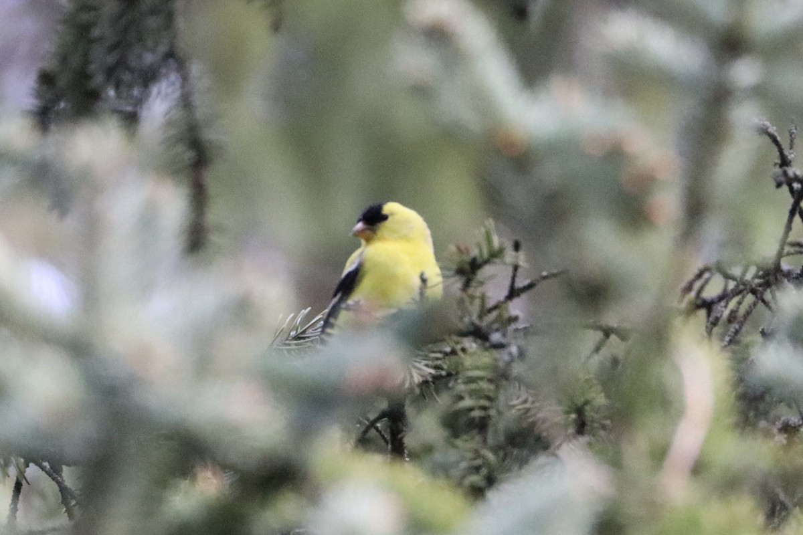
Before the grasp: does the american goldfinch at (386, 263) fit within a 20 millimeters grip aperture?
No.
